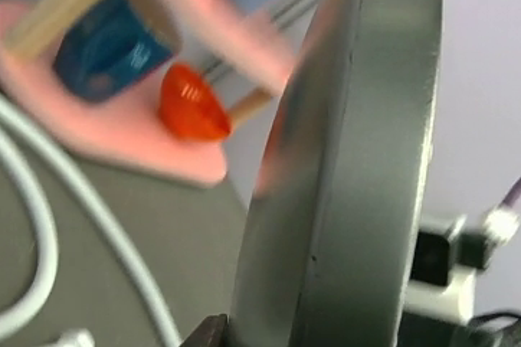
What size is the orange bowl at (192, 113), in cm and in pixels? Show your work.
True size ≈ 9.6 cm
Edge pixels: (166, 74), (211, 141)
Apparent size = √((211 - 166)² + (141 - 74)²) = 81 px
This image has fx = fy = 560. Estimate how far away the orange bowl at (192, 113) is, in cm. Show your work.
Distance from the camera = focal length × true size / apparent size = 560 × 9.6 / 81 = 66.4 cm
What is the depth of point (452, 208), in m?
0.82
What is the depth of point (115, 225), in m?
0.53
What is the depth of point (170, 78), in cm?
68.0
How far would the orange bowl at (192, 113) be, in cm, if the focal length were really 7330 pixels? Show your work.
Distance from the camera = focal length × true size / apparent size = 7330 × 9.6 / 81 = 868.7 cm
